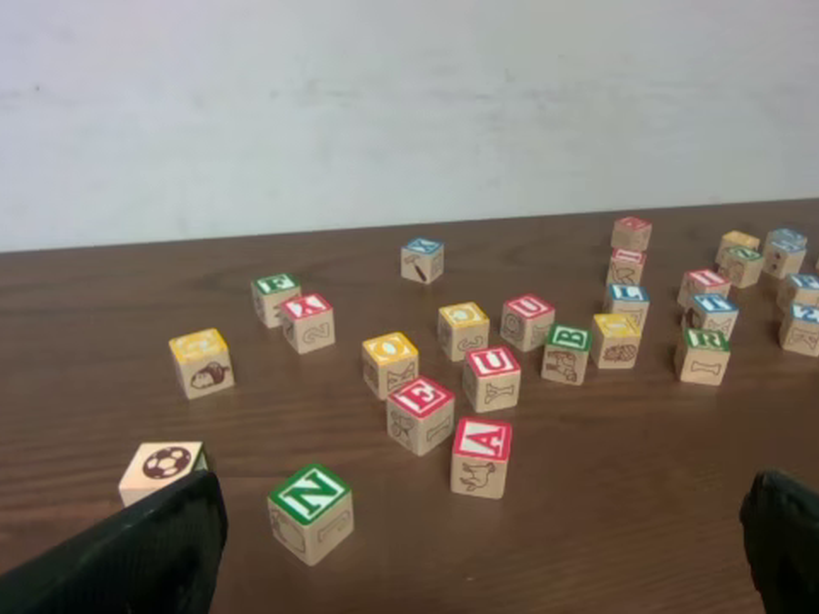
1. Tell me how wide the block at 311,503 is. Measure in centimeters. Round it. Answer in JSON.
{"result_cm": 4}
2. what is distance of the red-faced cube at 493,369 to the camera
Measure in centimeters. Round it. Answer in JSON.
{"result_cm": 36}
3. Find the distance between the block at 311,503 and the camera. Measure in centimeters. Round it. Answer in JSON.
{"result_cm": 26}
